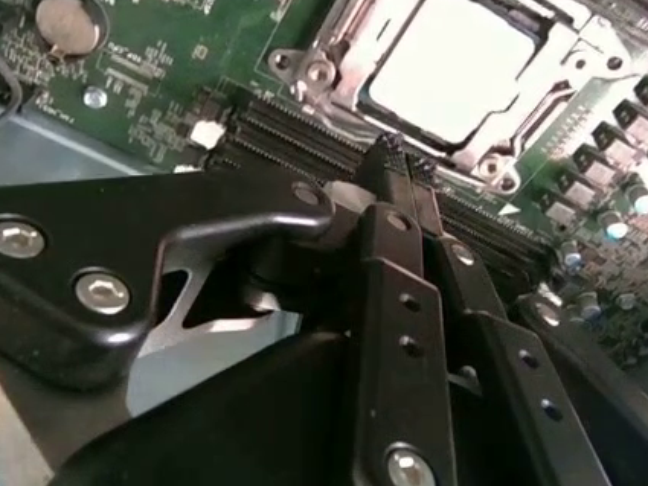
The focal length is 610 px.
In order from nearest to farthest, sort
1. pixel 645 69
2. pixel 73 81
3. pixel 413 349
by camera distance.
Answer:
pixel 413 349
pixel 645 69
pixel 73 81

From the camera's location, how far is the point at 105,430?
2.71 inches

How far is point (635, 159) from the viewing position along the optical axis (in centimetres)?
21.2

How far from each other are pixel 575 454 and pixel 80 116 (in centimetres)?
20.3

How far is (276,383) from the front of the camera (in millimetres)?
77

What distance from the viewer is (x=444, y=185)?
0.228 meters

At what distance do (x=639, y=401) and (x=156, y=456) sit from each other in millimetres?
79

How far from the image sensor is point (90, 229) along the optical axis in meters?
0.081

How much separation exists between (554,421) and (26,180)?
7.16 inches

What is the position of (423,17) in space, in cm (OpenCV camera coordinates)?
(3.0, -6.9, 18.0)

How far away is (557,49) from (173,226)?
0.147 m

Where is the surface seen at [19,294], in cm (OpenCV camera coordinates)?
(-3.4, 0.6, 6.8)

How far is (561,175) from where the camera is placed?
22.0 cm

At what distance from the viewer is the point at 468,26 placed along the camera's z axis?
0.594 feet

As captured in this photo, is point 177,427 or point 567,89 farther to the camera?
point 567,89

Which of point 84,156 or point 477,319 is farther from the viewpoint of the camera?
point 84,156

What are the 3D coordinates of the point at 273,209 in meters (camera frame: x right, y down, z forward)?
(-0.009, -0.006, 0.105)

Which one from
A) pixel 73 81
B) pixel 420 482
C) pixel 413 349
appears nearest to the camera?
pixel 420 482

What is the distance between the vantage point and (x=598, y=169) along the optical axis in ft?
0.690

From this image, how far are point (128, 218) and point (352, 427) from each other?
0.142ft

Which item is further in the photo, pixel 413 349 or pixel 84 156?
pixel 84 156

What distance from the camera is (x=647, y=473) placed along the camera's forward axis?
3.49 inches

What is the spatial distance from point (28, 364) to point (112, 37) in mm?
159
